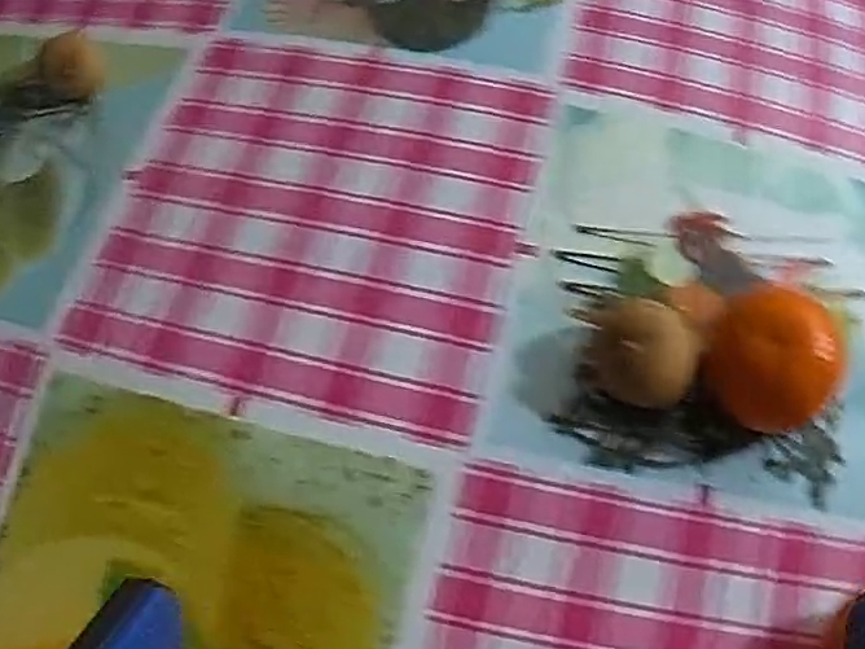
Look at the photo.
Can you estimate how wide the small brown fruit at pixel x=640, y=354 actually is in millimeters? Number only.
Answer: 26
